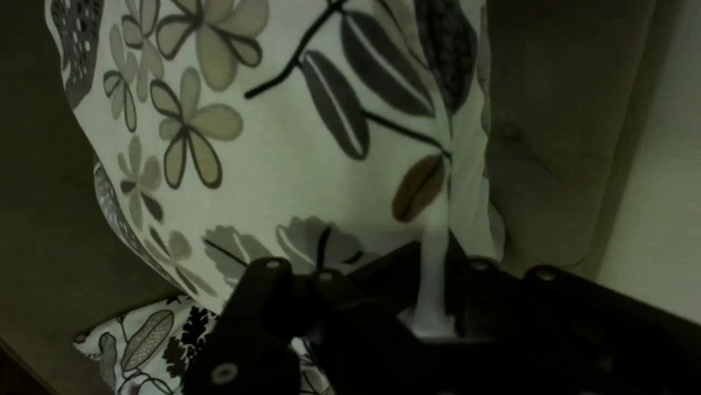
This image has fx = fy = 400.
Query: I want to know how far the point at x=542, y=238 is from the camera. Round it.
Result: 51 centimeters
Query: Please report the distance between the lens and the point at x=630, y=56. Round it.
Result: 37 centimeters
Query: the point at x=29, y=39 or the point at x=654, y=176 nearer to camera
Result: the point at x=29, y=39
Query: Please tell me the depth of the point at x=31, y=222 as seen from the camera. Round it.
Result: 45 centimeters
